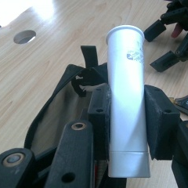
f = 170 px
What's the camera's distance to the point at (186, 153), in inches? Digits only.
2.4
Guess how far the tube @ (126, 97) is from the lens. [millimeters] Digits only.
93
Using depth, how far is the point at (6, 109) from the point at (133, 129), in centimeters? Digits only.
24.8
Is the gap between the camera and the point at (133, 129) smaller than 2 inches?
No
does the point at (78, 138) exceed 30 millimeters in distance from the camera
Yes
